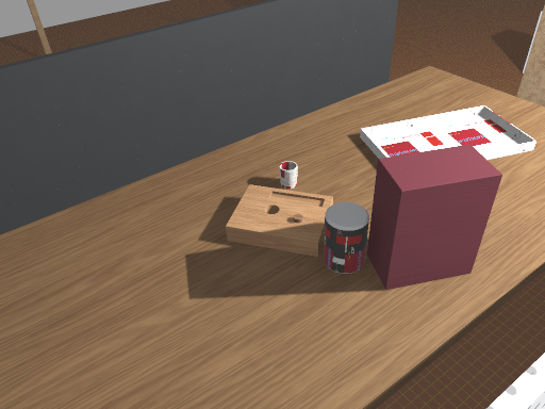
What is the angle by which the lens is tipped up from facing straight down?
52°.

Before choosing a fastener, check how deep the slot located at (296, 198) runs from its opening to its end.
0.006 m.

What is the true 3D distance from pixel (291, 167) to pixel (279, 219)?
0.184 m.

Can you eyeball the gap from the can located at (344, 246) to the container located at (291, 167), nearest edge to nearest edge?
0.203 m.

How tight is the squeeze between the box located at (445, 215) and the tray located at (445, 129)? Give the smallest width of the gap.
0.208 m.

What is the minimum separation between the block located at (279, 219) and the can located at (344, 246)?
0.010 m.

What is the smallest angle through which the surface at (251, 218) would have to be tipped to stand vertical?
90°.

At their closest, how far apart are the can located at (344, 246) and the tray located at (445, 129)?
0.250 m.

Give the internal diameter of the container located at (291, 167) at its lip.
0.034 m.

